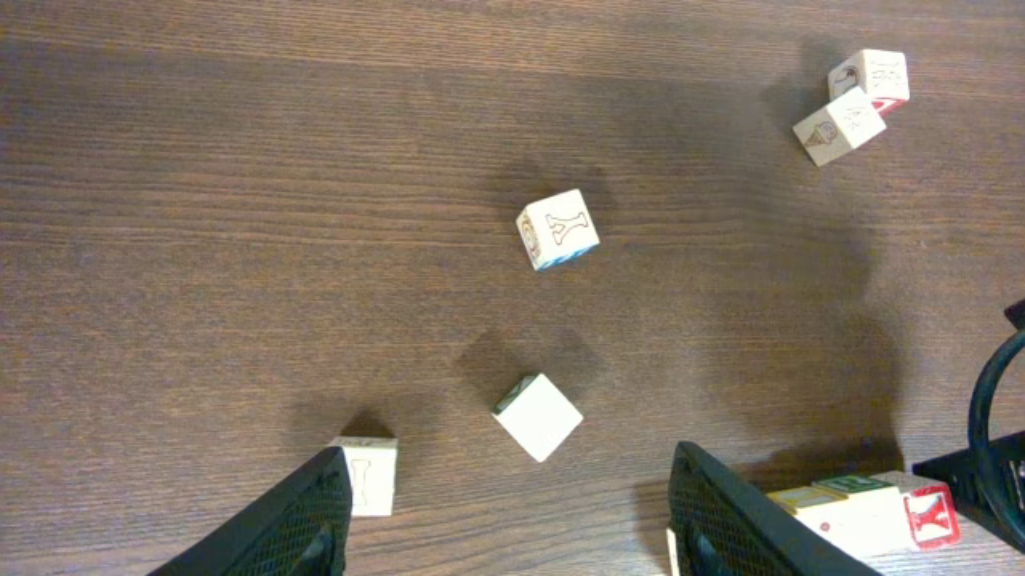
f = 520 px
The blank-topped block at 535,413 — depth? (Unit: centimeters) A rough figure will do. In this image, the depth of the blank-topped block at 535,413 is roughly 25 cm.
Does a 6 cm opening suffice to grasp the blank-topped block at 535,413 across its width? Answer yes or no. Yes.
